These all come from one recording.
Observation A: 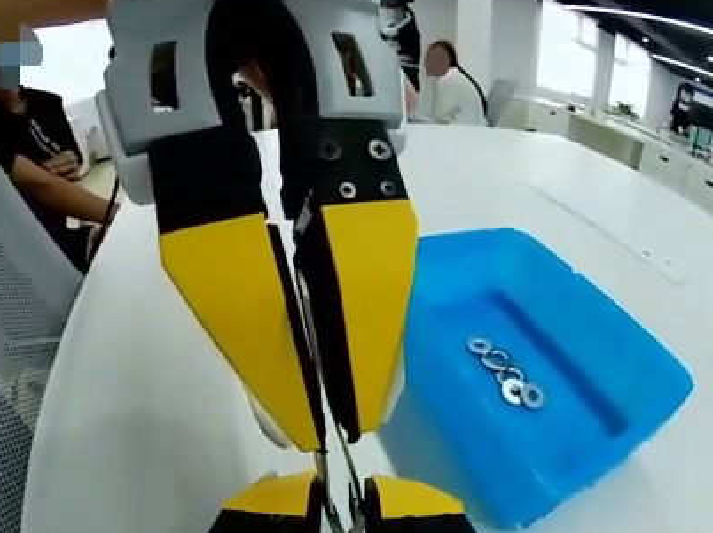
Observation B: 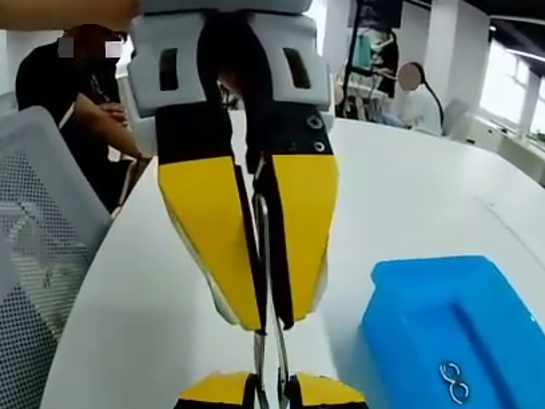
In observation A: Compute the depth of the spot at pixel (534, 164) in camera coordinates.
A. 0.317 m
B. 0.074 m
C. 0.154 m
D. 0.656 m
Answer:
D
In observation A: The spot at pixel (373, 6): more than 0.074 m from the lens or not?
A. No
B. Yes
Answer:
B
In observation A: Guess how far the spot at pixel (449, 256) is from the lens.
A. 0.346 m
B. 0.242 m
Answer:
B
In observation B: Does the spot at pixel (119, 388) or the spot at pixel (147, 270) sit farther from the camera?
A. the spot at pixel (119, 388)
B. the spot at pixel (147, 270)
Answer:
B
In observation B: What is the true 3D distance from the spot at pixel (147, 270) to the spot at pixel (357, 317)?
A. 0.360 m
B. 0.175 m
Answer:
B
